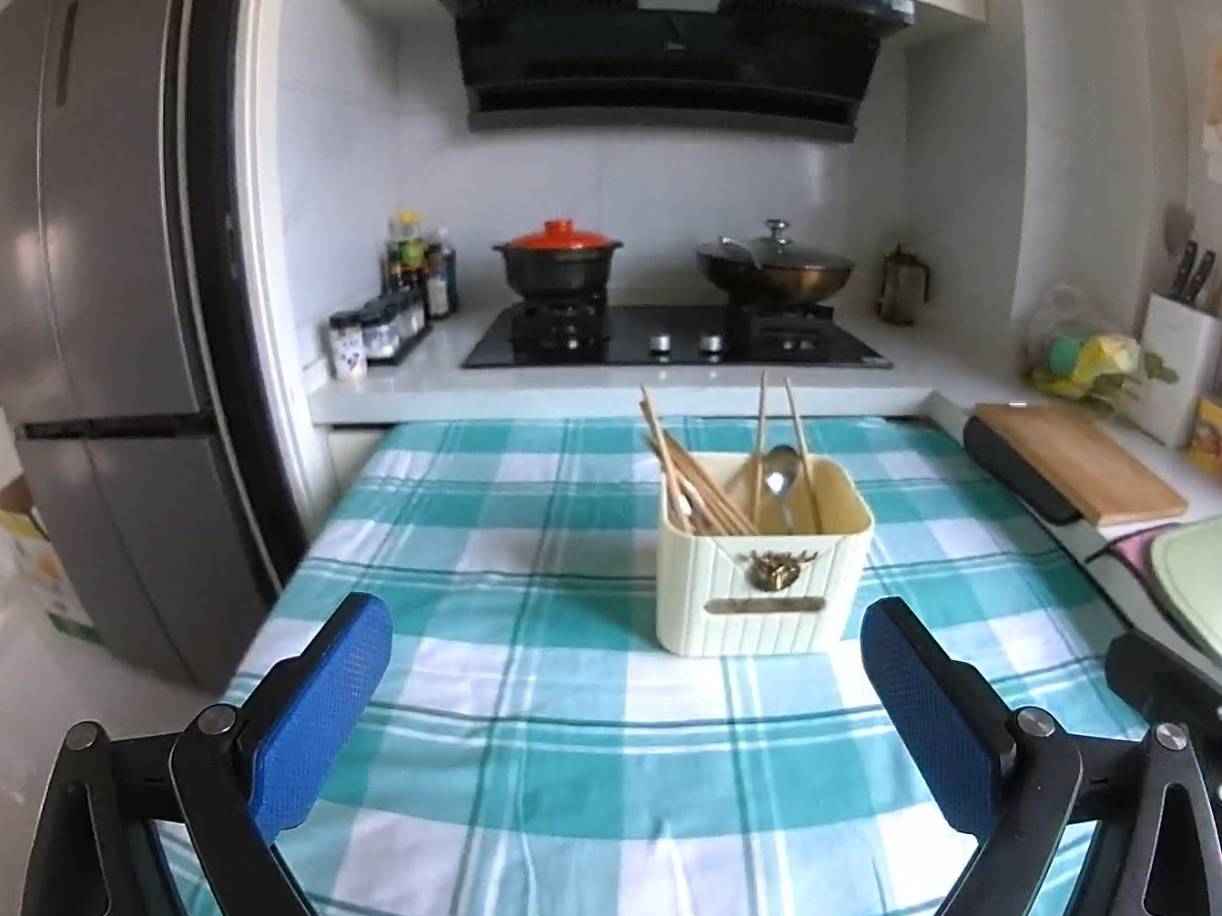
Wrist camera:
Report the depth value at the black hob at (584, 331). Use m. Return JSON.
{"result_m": 1.041}

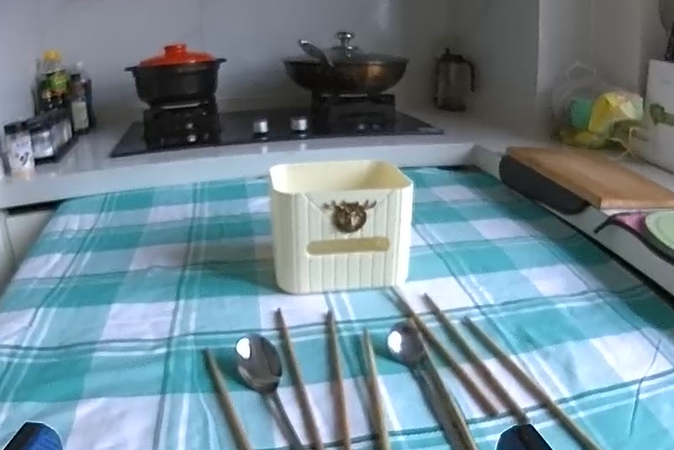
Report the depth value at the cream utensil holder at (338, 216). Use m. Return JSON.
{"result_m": 0.567}

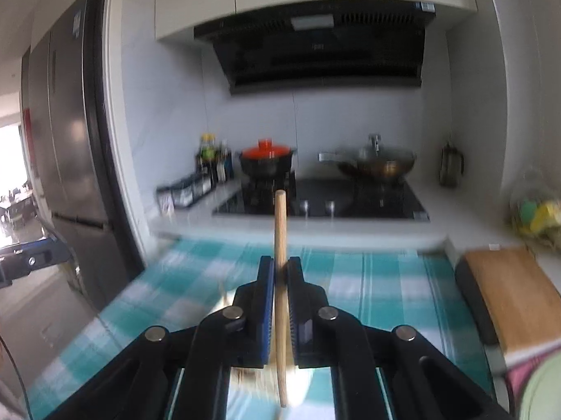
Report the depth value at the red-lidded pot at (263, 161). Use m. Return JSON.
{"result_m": 0.933}

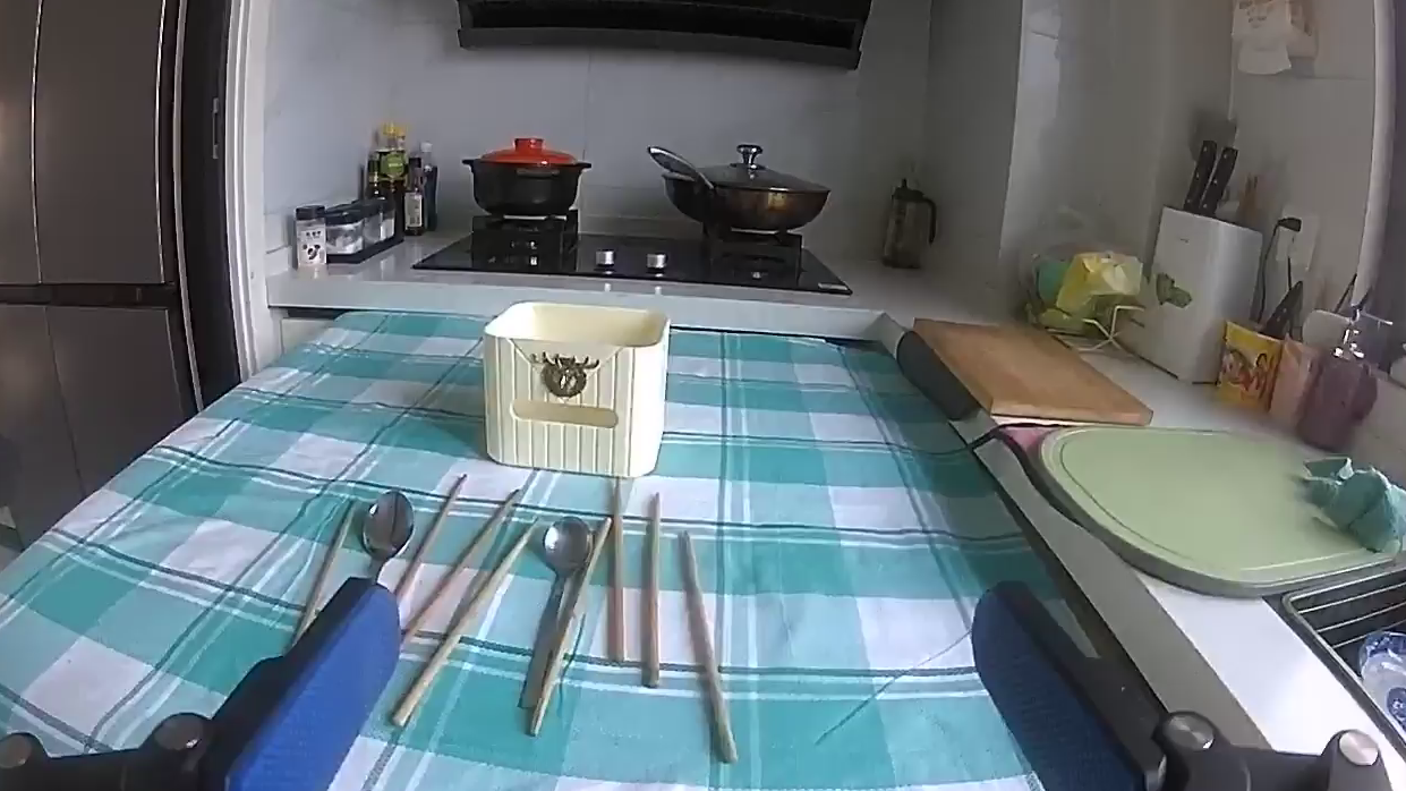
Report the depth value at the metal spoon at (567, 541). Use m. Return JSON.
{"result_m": 0.499}

